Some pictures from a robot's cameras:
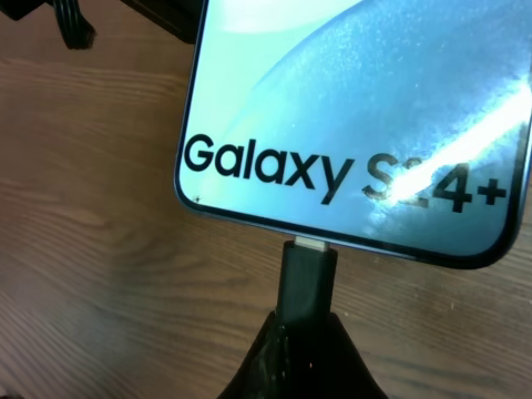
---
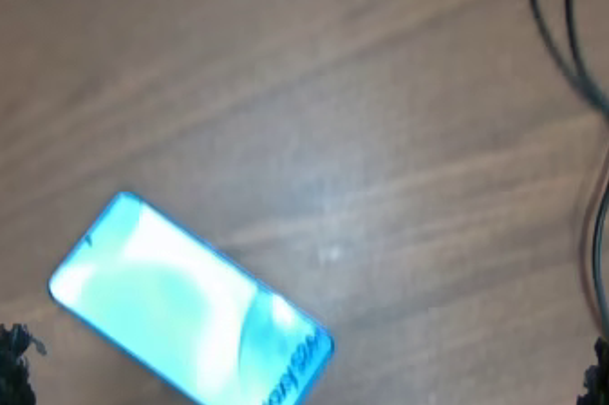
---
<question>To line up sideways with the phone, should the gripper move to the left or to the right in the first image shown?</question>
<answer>Right.</answer>
